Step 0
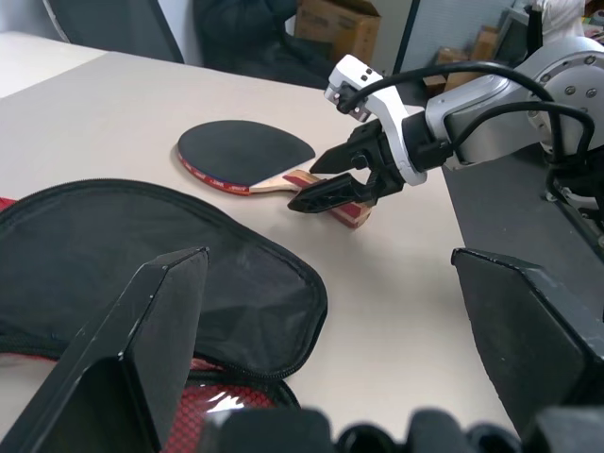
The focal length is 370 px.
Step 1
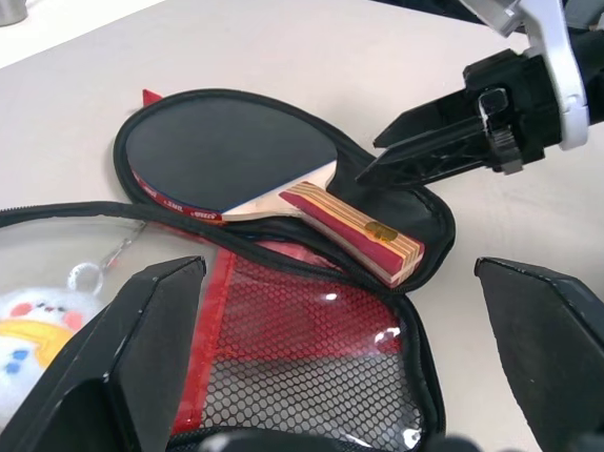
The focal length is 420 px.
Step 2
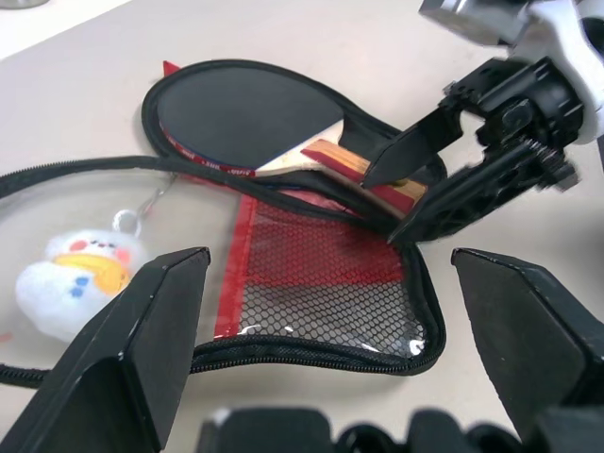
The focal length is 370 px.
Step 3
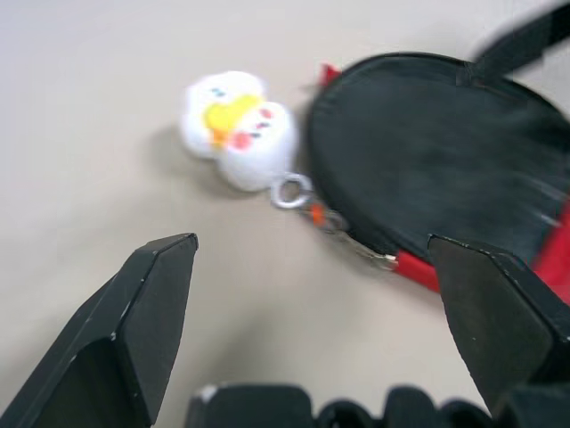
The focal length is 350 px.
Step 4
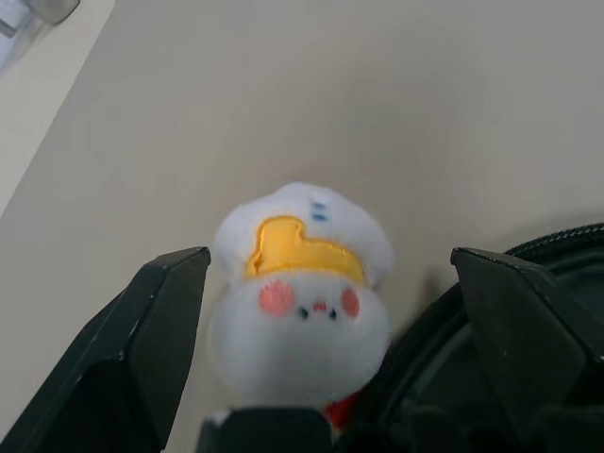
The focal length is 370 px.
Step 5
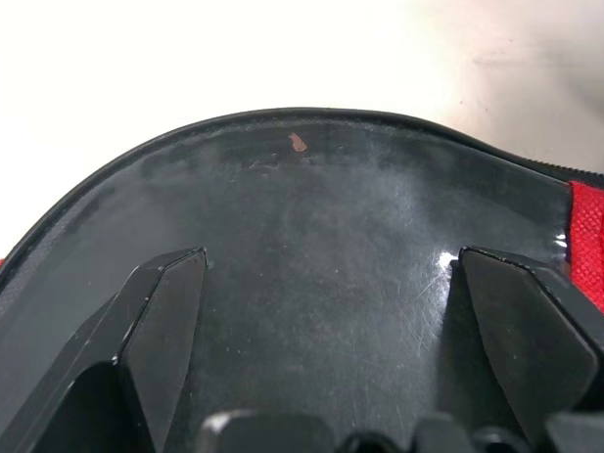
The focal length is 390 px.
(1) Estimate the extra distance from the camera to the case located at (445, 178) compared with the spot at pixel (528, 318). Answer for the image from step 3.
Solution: Around 127 mm
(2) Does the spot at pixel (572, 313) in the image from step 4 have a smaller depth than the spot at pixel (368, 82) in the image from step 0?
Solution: Yep
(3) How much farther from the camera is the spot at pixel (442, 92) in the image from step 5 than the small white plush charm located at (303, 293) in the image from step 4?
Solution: 53 mm
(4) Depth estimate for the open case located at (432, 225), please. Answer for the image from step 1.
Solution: Around 290 mm
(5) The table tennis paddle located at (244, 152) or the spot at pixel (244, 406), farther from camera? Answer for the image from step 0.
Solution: The table tennis paddle located at (244, 152)
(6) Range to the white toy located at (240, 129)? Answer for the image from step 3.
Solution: Around 177 mm
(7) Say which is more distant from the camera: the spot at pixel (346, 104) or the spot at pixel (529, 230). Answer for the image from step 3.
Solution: The spot at pixel (346, 104)
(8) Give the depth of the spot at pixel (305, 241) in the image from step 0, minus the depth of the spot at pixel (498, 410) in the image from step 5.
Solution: 264 mm
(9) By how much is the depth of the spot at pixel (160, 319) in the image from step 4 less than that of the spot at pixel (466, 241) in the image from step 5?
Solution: 39 mm
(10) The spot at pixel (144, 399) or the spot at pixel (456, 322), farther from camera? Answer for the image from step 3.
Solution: The spot at pixel (456, 322)
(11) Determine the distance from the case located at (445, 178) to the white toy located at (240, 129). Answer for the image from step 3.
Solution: Around 114 mm
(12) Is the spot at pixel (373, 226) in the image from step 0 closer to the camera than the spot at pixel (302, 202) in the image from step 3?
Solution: Nope
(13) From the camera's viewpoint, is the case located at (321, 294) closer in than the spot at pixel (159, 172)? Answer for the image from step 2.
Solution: Yep
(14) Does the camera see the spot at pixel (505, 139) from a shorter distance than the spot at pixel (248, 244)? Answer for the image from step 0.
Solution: Yep
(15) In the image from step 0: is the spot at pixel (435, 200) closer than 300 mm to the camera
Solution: Nope
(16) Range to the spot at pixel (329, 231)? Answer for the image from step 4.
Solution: Around 114 mm
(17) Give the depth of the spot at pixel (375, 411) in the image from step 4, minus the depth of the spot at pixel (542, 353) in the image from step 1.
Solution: 35 mm
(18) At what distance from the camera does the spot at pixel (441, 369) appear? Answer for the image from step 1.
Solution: Around 223 mm
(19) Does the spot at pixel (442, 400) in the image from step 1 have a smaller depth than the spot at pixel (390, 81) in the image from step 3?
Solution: Yep
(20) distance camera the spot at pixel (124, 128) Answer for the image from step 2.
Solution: Around 322 mm
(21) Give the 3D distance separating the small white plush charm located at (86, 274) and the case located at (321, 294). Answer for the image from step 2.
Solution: Around 117 mm
